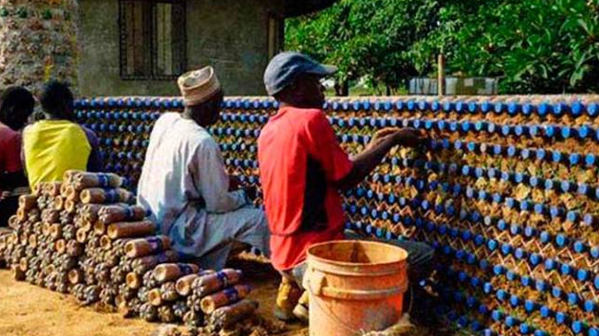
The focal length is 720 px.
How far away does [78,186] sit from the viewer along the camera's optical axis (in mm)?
5271

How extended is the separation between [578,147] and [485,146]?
23.6 inches

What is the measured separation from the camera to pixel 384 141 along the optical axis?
4.33 meters

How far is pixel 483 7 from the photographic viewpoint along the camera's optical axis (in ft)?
25.4

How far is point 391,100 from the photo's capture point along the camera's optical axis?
486 centimetres

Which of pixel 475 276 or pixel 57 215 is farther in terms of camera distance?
pixel 57 215

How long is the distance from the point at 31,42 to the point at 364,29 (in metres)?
13.0

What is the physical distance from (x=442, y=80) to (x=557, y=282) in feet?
8.97

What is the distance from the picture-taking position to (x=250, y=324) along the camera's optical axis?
14.7 ft

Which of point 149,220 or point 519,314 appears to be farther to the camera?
point 149,220

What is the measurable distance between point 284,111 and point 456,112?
1.04 m

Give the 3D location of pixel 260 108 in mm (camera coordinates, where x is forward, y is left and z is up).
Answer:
(6144, 337, 511)

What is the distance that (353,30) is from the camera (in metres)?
20.2

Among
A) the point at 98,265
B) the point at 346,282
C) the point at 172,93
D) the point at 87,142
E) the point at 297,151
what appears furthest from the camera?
the point at 172,93

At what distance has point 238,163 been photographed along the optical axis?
21.1 ft

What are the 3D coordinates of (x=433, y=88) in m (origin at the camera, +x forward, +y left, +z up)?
(13.67, -2.53, 1.52)

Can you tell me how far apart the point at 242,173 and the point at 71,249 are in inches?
68.0

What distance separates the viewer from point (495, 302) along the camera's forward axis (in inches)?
166

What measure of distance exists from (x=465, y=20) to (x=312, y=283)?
549 cm

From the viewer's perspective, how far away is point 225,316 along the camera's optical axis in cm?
436

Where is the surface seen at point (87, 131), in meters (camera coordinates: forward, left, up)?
(6.50, 1.93, 0.33)

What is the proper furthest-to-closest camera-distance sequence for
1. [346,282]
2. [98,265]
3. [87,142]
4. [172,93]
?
[172,93], [87,142], [98,265], [346,282]

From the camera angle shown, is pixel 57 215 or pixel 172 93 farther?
pixel 172 93
